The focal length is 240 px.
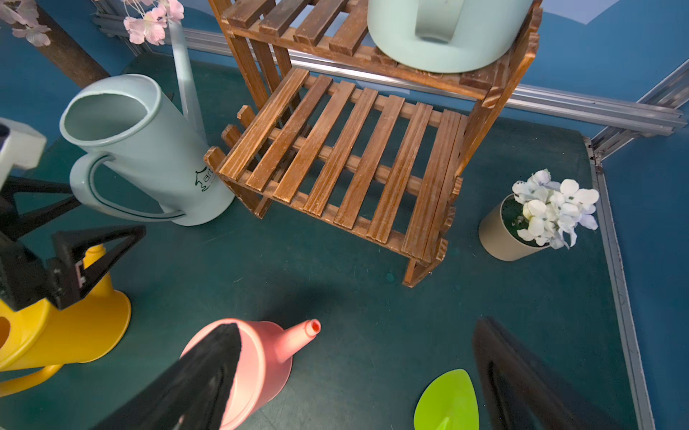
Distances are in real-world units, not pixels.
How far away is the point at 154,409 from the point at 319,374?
0.346 meters

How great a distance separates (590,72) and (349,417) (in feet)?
2.147

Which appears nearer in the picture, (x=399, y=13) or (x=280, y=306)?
(x=399, y=13)

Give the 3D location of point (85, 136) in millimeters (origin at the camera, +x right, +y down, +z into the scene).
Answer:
(-309, -77, 289)

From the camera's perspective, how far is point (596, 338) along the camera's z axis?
0.359 m

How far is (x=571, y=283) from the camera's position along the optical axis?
1.285 feet

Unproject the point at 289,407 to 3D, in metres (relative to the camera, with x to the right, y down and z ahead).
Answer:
(-0.076, 0.261, 0.334)

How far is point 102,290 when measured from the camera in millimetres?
355

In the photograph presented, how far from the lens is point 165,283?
411 millimetres

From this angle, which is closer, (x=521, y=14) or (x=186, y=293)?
(x=521, y=14)

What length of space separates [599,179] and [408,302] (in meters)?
0.475

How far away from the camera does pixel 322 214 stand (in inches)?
11.63

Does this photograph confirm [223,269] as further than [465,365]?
Yes

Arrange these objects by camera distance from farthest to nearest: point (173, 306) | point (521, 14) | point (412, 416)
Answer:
1. point (173, 306)
2. point (412, 416)
3. point (521, 14)

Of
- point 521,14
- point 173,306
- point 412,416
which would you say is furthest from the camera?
point 173,306

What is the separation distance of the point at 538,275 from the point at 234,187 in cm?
50.6

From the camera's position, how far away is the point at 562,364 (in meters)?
0.347

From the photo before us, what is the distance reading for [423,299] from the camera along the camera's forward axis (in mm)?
388

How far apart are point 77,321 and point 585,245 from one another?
0.782 m

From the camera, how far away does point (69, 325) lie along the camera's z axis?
311 mm

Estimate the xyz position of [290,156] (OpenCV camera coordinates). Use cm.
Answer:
(-8.2, -7.1, 37.4)

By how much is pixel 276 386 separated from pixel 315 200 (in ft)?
0.729

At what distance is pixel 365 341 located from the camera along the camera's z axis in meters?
0.365
